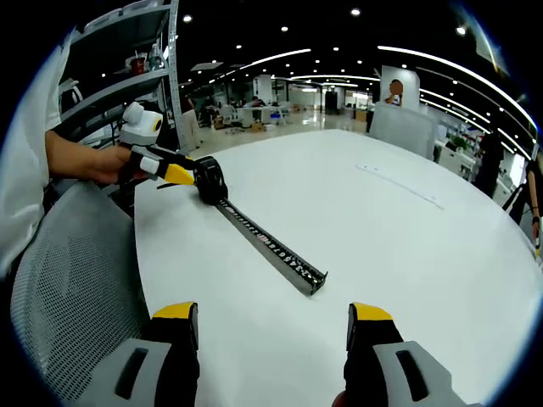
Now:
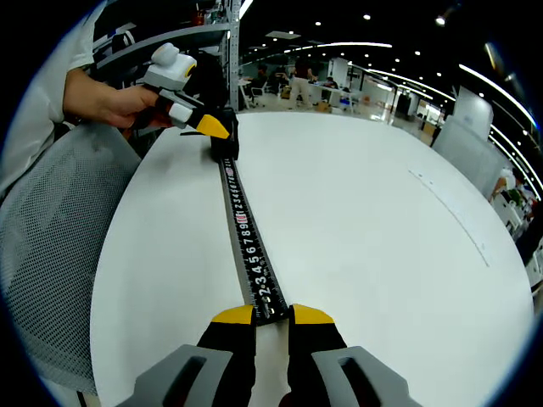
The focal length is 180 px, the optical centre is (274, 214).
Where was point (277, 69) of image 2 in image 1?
[205, 101]
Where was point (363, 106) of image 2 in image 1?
[294, 115]
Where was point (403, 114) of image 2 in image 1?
[333, 109]
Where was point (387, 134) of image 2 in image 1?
[326, 139]
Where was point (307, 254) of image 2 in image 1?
[315, 243]
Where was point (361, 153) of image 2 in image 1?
[315, 164]
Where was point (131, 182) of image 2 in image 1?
[138, 241]
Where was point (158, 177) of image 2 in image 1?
[164, 230]
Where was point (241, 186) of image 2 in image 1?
[246, 218]
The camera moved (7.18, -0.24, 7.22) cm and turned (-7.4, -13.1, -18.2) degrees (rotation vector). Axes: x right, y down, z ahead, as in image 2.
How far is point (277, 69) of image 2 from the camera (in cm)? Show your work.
Same point in image 1: (205, 101)
Lens distortion: too large to triangulate
Estimated depth ≈ 415.3 cm
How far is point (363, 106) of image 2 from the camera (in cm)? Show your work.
Same point in image 1: (294, 115)
Lens distortion: too large to triangulate
Estimated depth ≈ 420.8 cm
